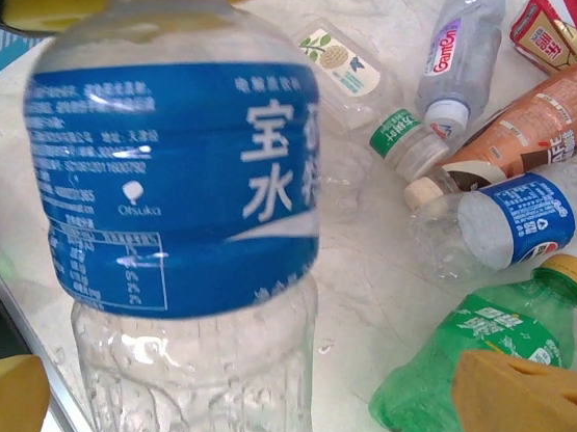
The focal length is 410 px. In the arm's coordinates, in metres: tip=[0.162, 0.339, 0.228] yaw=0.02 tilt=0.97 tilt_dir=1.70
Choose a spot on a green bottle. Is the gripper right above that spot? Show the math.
Green bottle: pixel (523, 319)
Going straight down, the gripper lands at: (299, 421)
Gap right in the picture ~ 0.132 m
Gap up in the picture ~ 0.046 m
Picture right, in the arm's axes = (cos(yaw), sin(yaw)) = (cos(0.02), sin(0.02)) = (1.000, 0.020)
Picture up, in the arm's axes = (-sin(yaw), cos(yaw)) = (-0.020, 1.000)
Move = gap right * picture right + gap up * picture up = 0.132 * (1.000, 0.020) + 0.046 * (-0.020, 1.000) = (0.131, 0.049) m
Target = tip + move = (0.162, 0.339) + (0.131, 0.049) = (0.293, 0.388) m
Distance to move = sqrt(0.131**2 + 0.049**2) = 0.140 m
Lined up (within 0.02 m)? 0.140 >= 0.02, so no
